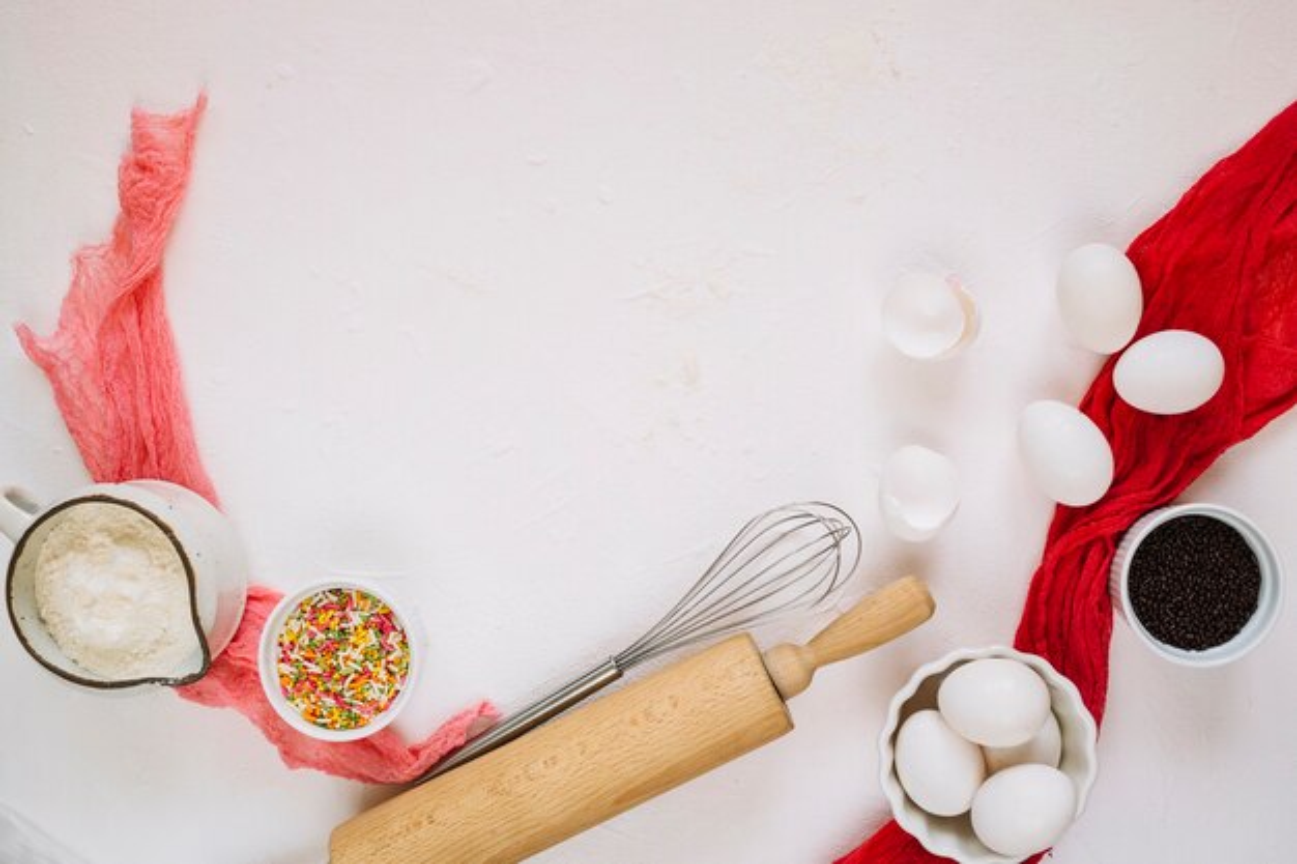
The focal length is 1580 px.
pixel 865,301 observed depth = 812 mm
the white egg at pixel 993,701 depth estimate = 734 mm
distance camera to the bowl of black seeds at pixel 1198,583 = 772 mm
the white bowl with sprinkles at pixel 338,659 distance to camera = 775 mm
direct distance the small white bowl at pixel 1262,601–the white bowl with sprinkles at pixel 338,659 = 450 mm
pixel 771,427 z distance from camera = 813 mm
